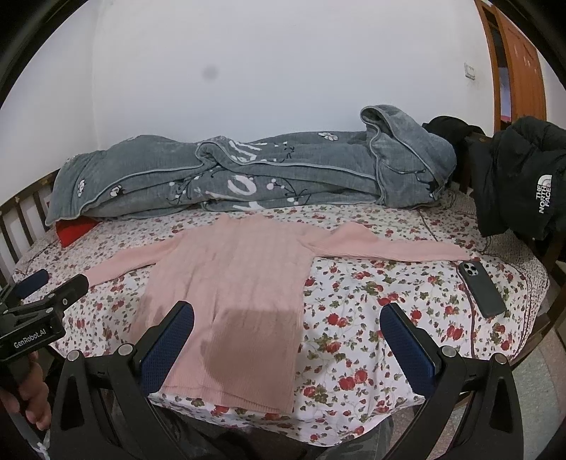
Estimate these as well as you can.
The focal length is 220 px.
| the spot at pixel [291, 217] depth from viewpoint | 25.4 inches |
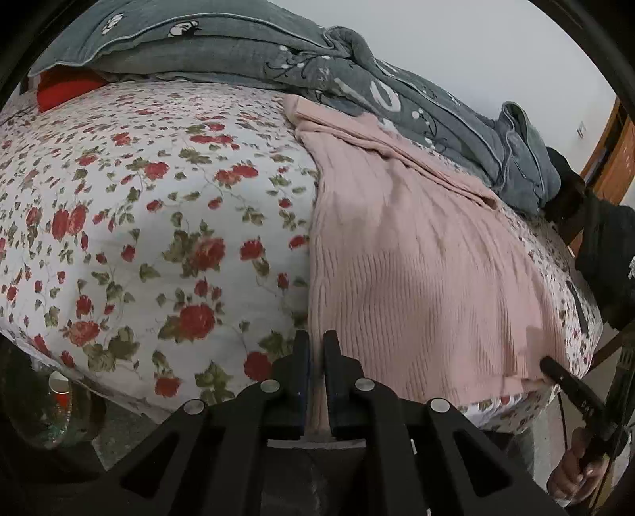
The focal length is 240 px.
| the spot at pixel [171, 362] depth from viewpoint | 4.1 inches |
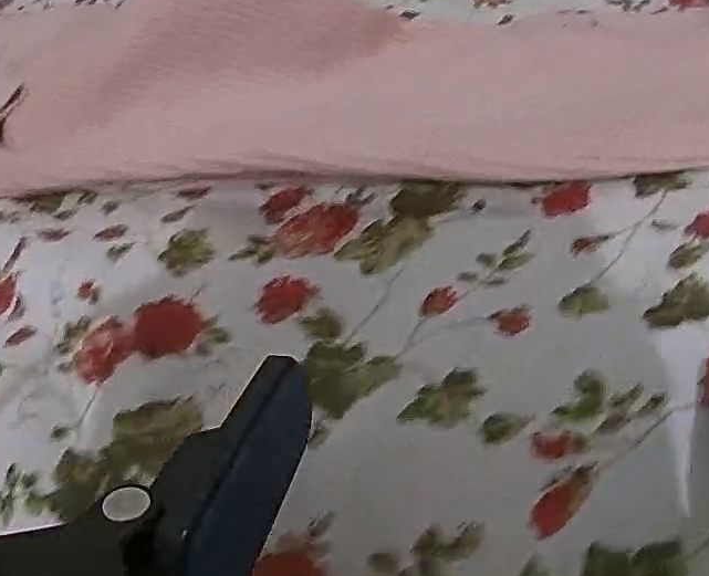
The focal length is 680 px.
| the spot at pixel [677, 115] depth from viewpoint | 6.9 inches |
